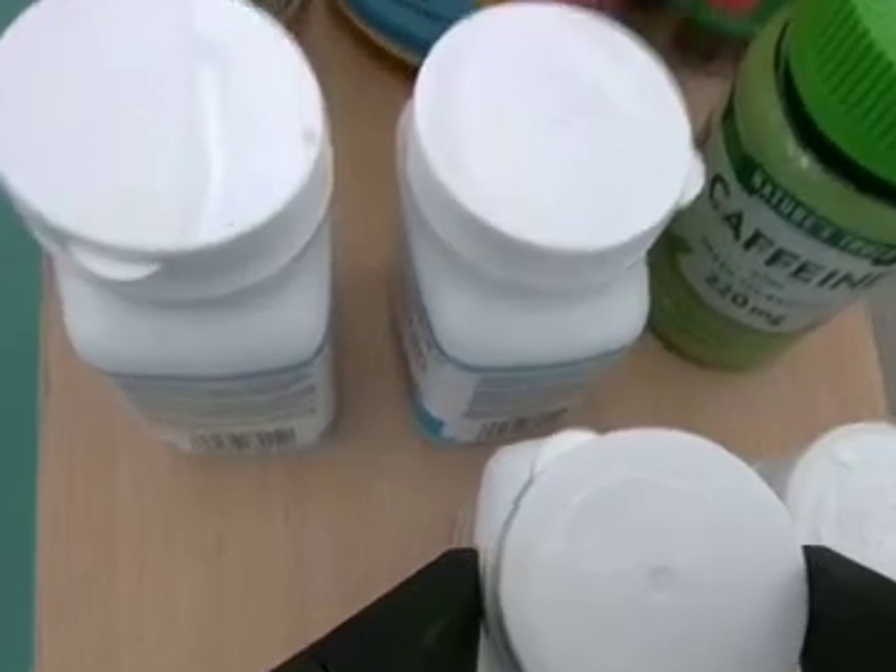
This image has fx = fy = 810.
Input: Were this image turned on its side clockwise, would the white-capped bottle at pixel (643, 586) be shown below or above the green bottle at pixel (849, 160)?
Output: above
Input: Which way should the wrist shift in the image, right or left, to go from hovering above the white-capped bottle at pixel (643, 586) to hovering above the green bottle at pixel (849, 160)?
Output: right
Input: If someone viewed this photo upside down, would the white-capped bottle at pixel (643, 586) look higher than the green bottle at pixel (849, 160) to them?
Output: yes
